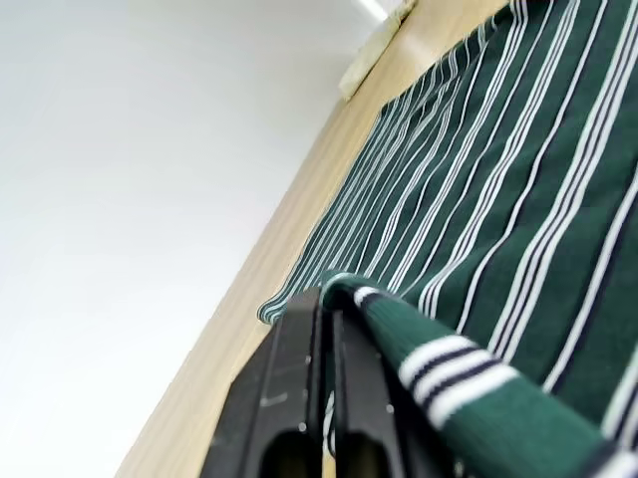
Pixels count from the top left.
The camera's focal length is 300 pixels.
Q1. distance the sleeve at (449, 368) and the spot at (26, 392)
Measure in cm.
A1. 72.4 cm

Q2. Tell me if the spot at (230, 221) is farther away than the sleeve at (449, 368).
A2. Yes

Q3. How far does the camera sit from the spot at (58, 321)? Measure in cm.
A3. 53.4 cm

